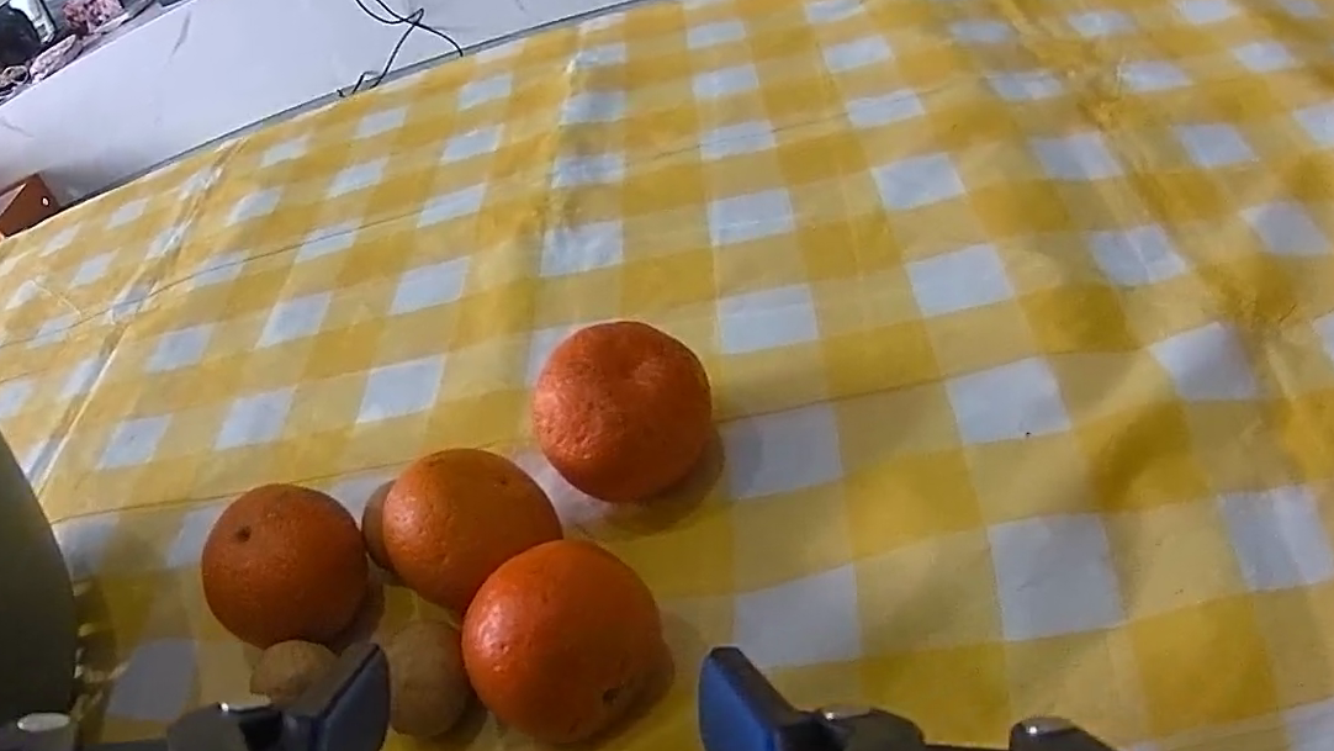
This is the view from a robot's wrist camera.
Hey, how wide's the orange located at (623, 398)?
About 4.5 cm, judging by the image.
